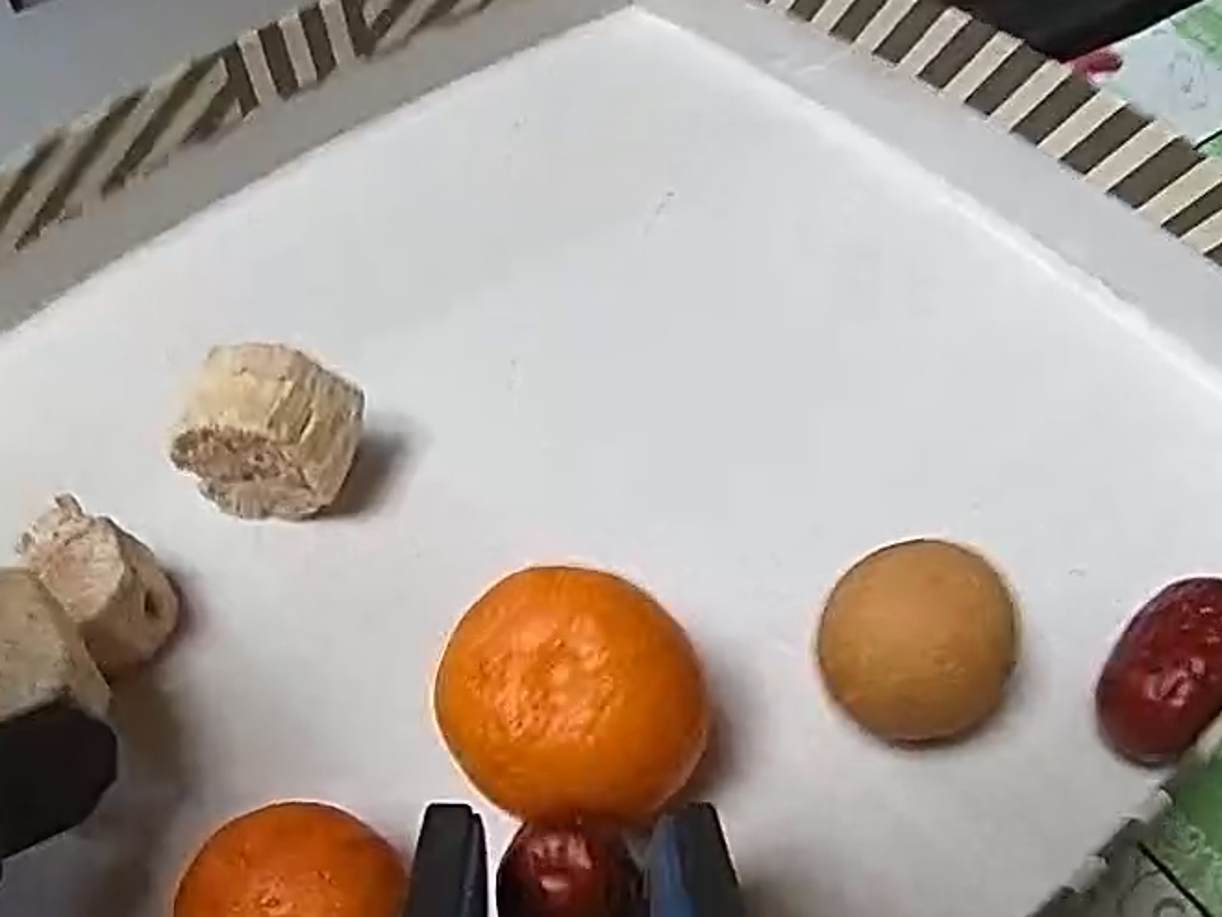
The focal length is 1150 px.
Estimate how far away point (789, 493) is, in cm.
18.0
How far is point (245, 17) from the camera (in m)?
2.165
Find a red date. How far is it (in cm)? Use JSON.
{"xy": [1191, 647], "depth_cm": 13.4}
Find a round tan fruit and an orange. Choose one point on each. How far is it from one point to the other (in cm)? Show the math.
Round tan fruit: pixel (913, 630), depth ≈ 13.6 cm
Orange: pixel (574, 706), depth ≈ 13.3 cm
Difference across the image ≈ 4.3 cm
Depth difference = 13.6 - 13.3 = 0.3 cm
Straight-line distance = √(difference across the image² + depth difference²) = √(4.3² + 0.3²) = 4.3 cm
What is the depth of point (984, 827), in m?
0.142
